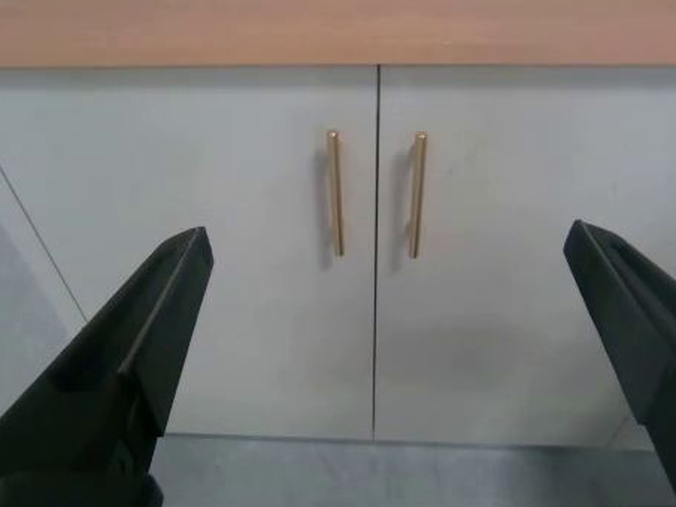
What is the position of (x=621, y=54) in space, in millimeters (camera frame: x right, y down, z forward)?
(242, -170, 404)

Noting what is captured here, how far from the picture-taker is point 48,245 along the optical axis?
597mm

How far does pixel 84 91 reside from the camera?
0.459 m

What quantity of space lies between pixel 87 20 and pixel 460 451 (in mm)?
907

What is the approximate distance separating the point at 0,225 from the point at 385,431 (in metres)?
0.650

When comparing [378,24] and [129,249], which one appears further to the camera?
[129,249]

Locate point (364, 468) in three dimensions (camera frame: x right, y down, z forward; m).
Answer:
(0.052, 0.412, 0.915)

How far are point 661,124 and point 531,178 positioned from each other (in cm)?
12.4

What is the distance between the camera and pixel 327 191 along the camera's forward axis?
1.695 ft

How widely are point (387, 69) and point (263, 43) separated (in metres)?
0.109

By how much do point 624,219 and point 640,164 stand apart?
70 mm

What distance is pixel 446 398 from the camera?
766 millimetres

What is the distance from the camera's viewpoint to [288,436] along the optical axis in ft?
2.859

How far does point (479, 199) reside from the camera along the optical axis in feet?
1.676

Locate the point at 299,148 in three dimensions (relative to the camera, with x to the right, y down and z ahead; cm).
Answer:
(-3.8, -10.4, 48.3)

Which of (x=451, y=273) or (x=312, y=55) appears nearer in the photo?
(x=312, y=55)

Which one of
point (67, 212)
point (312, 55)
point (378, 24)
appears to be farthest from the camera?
point (67, 212)

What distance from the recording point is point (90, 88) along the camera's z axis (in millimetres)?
458

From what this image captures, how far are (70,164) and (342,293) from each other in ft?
1.099

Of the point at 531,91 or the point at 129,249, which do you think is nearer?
the point at 531,91

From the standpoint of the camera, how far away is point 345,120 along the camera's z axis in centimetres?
46.0

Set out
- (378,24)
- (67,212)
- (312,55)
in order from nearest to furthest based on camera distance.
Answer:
(312,55) < (378,24) < (67,212)

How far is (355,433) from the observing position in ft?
2.798
